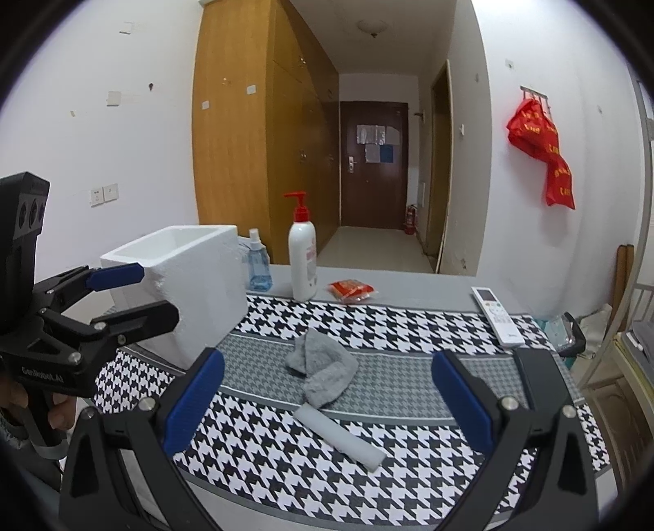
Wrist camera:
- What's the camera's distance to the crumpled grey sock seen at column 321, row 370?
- 294 mm
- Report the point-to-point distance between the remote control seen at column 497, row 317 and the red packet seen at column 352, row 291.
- 273 mm
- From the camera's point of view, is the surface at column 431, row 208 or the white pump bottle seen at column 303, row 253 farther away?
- the surface at column 431, row 208
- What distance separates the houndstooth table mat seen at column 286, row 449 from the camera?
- 205 mm
